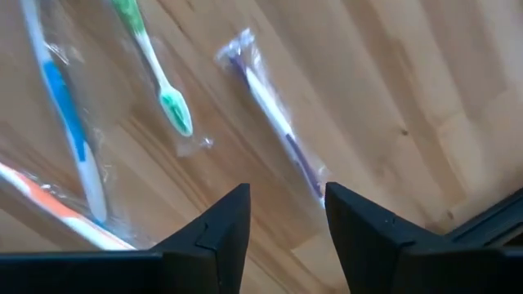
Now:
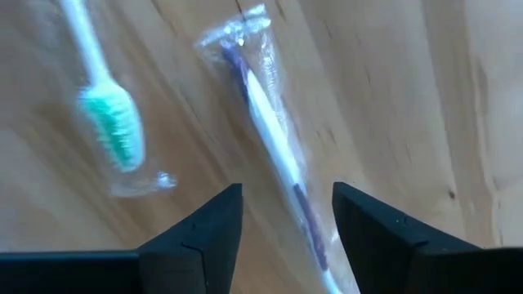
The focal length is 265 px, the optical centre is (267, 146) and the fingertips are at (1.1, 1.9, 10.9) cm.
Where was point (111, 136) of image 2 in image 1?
[175, 116]
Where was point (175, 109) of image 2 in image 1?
[206, 97]
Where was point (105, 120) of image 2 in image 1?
[170, 108]
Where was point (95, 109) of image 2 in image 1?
[164, 102]
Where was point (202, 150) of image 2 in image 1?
[225, 121]
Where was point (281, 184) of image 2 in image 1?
[277, 135]
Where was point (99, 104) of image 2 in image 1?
[166, 99]
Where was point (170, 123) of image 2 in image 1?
[205, 106]
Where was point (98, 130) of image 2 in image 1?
[168, 114]
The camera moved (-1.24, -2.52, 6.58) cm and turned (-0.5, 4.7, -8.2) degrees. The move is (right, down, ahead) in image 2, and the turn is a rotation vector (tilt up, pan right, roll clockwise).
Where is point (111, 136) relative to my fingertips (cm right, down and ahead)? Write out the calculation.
Match in image 1: (175, 116)
Lens distortion: small
Corrected for the turn = (175, 116) rotated by (0.5, -4.7, 8.2) degrees = (155, 98)
Disparity in x = 155 - 111 = 44 px
Pixels from centre = 155 - 267 = -112 px
Depth = (focal length * move right - pixels from centre * move ahead) / disparity = (265 * (-1.24) - (-112) * 6.58) / 44 = (-328.6 - (-736.96)) / 44 = 408.36 / 44 = 9.3 cm
Right of the camera = (x - centre x) * depth / focal length = (111 - 267) * 9.3 / 265 = -5.5 cm
Down from the camera = (y - centre y) * depth / focal length = (136 - 146) * 9.3 / 265 = -0.4 cm
Offset = (right, down, depth) - fingertips = (-5.5, -0.4, 9.3) - (1.1, 1.9, 10.9) = (-6.6, -2.3, -1.6) cm
Would the fingertips close on that exact spot? no
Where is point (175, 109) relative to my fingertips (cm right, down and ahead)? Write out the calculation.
Match in image 1: (206, 97)
Lens distortion: small
Corrected for the turn = (206, 97) rotated by (0.5, -4.7, 8.2) degrees = (191, 84)
Disparity in y = 84 - 109 = -25 px
Pixels from centre = 84 - 146 = -62 px
Depth = (focal length * move down - pixels from centre * move ahead) / disparity = (265 * (-2.52) - (-62) * 6.58) / (-25) = (-667.8 - (-407.96)) / (-25) = -259.84 / (-25) = 10.4 cm
Right of the camera = (x - centre x) * depth / focal length = (175 - 267) * 10.4 / 265 = -3.6 cm
Down from the camera = (y - centre y) * depth / focal length = (109 - 146) * 10.4 / 265 = -1.5 cm
Offset = (right, down, depth) - fingertips = (-3.6, -1.5, 10.4) - (1.1, 1.9, 10.9) = (-4.7, -3.4, -0.5) cm
Would the fingertips close on that exact spot? no
